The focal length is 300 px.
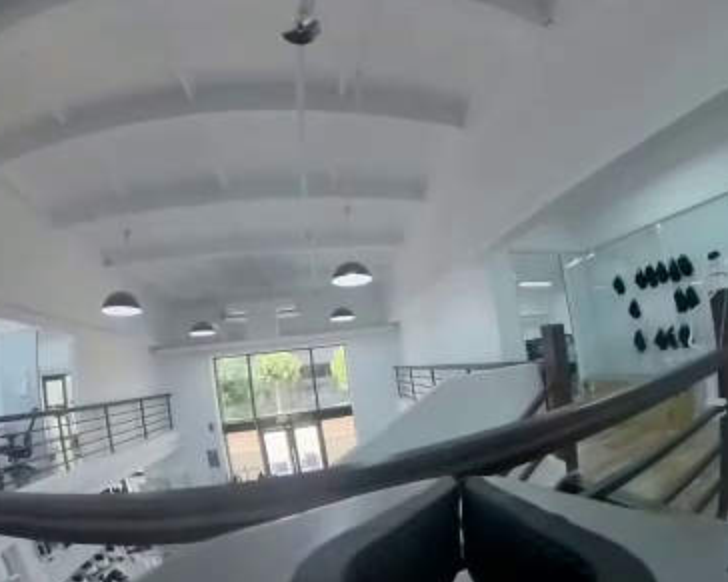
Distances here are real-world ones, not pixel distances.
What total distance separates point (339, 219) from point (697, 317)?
199.40 inches

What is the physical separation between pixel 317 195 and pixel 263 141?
41.21 inches

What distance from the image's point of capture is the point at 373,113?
2.920m

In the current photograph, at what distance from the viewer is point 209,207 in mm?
4198

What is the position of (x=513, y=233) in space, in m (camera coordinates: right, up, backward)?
(1.264, 0.542, -2.408)

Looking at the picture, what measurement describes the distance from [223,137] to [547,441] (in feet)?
12.828

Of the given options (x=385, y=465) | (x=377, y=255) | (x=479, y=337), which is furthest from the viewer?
(x=377, y=255)

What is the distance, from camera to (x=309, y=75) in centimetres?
260.7

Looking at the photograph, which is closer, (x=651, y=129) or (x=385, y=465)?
(x=385, y=465)

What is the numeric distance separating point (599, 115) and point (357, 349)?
5972 mm

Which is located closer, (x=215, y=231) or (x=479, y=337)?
(x=479, y=337)

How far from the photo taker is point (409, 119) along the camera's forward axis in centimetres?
297.5

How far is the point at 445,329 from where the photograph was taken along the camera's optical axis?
14.309ft

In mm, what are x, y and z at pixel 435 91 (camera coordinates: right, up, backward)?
(605, 2054, -2793)

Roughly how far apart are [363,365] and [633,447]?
5353mm

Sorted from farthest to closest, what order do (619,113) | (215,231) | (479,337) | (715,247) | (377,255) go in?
1. (377,255)
2. (215,231)
3. (479,337)
4. (715,247)
5. (619,113)

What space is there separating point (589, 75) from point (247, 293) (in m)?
6.628

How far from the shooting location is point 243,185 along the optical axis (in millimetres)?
4093

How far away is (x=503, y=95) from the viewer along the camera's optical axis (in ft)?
7.702

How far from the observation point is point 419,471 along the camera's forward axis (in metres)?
0.441

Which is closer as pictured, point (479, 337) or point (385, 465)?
point (385, 465)

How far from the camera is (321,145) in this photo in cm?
354.9

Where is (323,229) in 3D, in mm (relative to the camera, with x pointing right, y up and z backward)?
(-713, 1060, -5349)
